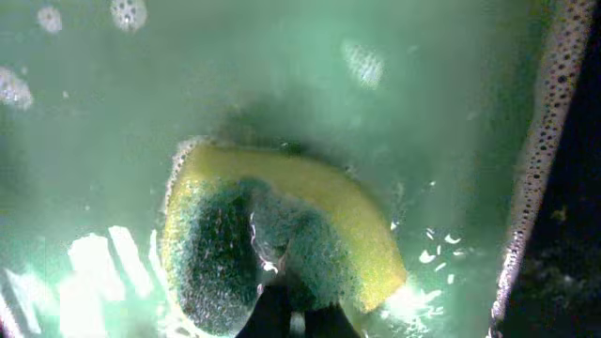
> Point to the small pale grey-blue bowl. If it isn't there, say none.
none
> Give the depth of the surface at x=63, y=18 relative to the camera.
8.1 centimetres
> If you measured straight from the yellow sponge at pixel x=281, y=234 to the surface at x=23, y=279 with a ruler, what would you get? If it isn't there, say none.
10.4 centimetres
